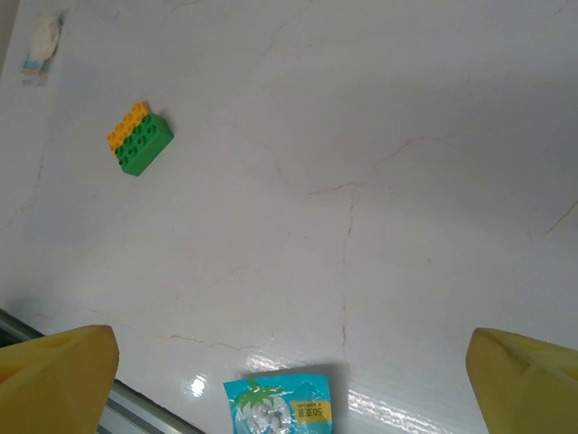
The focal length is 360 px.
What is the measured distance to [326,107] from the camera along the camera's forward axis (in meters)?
0.290

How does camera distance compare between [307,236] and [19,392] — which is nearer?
[19,392]

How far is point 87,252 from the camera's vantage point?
0.416 m

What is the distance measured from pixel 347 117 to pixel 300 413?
22.1 cm

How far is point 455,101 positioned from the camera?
242 millimetres

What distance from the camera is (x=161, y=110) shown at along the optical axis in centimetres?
38.7

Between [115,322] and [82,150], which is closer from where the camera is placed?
[115,322]

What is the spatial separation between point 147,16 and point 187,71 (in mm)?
118

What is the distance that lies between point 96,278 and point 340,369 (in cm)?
29.8

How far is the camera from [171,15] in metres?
0.403

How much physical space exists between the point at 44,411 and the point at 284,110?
277 millimetres

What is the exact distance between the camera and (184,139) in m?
0.363

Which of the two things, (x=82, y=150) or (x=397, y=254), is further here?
(x=82, y=150)

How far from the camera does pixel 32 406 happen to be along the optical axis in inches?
2.59

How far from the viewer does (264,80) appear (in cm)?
32.5

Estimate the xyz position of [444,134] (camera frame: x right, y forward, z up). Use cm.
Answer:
(10.8, 24.3, 5.7)

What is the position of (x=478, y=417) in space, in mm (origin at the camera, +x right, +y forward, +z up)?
(114, 210, -120)

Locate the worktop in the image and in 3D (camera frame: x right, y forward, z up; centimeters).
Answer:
[361,136], at (5.7, 27.1, 6.2)
